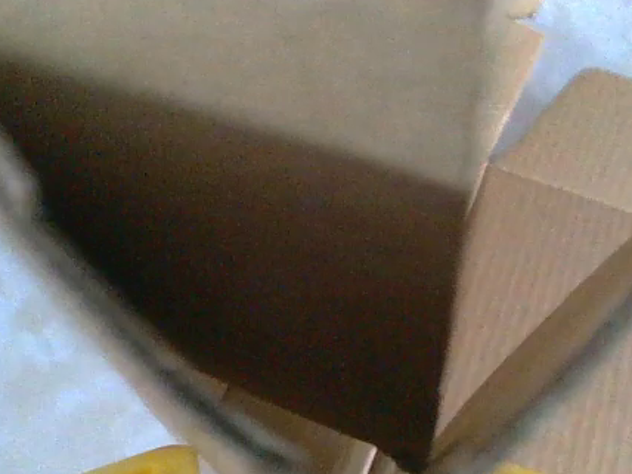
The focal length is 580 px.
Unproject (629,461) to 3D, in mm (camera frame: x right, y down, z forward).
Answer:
(92, 66, 167)

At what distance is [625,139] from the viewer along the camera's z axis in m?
0.26

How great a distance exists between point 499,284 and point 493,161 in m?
0.06

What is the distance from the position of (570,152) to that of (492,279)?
0.08 meters

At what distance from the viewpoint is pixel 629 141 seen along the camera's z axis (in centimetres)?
25.8

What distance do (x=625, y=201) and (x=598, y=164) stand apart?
2.1 cm

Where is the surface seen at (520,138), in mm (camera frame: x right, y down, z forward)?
(90, -43, 259)

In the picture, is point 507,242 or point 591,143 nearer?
point 507,242

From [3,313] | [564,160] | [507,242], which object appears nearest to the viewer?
[3,313]

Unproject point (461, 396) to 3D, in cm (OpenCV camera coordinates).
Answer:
(4.7, 5.1, 18.4)

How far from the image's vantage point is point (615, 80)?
0.932ft

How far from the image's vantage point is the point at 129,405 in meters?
0.18

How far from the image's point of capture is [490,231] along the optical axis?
22.5 centimetres

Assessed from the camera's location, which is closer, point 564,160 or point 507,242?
point 507,242

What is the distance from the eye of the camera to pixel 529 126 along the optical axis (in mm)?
265

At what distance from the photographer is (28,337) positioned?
0.625 feet

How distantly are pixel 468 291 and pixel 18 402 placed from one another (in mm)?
154

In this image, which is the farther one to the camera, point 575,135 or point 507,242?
point 575,135

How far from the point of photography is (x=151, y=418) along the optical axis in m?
0.17

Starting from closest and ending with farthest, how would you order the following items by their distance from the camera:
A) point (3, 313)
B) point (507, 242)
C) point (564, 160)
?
point (3, 313) → point (507, 242) → point (564, 160)

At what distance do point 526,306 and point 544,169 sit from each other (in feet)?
0.23

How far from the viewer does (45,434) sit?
17.1cm
